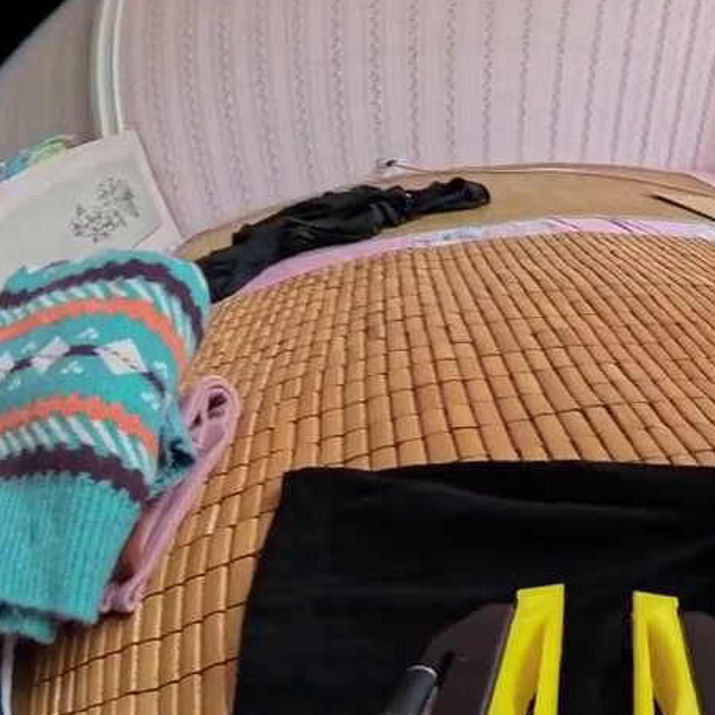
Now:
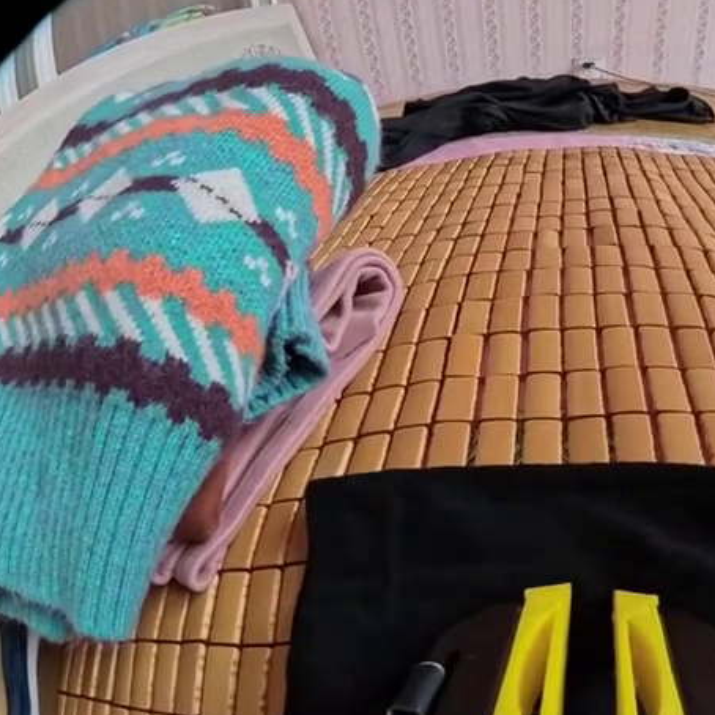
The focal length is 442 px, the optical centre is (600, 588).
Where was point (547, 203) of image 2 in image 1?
[339, 314]
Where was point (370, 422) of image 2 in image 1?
[230, 489]
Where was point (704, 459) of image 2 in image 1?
[426, 463]
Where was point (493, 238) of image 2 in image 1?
[300, 350]
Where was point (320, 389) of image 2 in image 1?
[194, 474]
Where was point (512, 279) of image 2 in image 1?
[312, 379]
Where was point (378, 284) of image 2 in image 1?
[222, 399]
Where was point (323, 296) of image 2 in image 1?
[188, 412]
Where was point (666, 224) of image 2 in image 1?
[424, 312]
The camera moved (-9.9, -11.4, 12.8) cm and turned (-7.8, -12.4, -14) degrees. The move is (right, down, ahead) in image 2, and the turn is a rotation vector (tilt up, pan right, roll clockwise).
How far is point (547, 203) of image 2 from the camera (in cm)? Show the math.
Match in image 1: (339, 314)
Lens distortion: too large to triangulate
Depth by eye ≈ 39.0 cm
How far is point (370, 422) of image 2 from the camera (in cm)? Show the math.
Match in image 1: (230, 489)
Lens distortion: too large to triangulate
Depth by eye ≈ 25.7 cm
